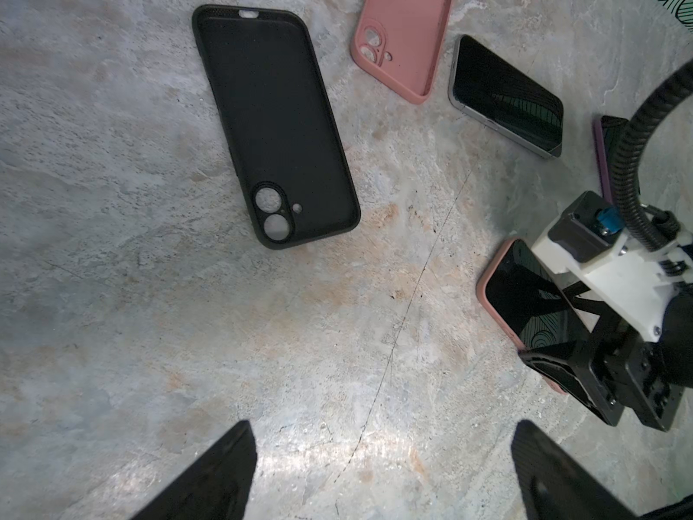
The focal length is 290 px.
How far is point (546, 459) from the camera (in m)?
0.074
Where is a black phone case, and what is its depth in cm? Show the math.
Pixel: (256, 53)
Edges: (225, 133), (328, 101)
Size in the image = sqrt((328 - 225)^2 + (133 - 101)^2) = 108 px
Real size ≈ 7.5 cm
Depth = focal length * real size / size in the image = 290 * 7.5 / 108 = 20.1 cm
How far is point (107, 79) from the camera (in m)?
0.165
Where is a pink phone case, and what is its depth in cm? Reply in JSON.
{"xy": [401, 56], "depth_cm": 24.9}
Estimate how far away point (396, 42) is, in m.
0.249
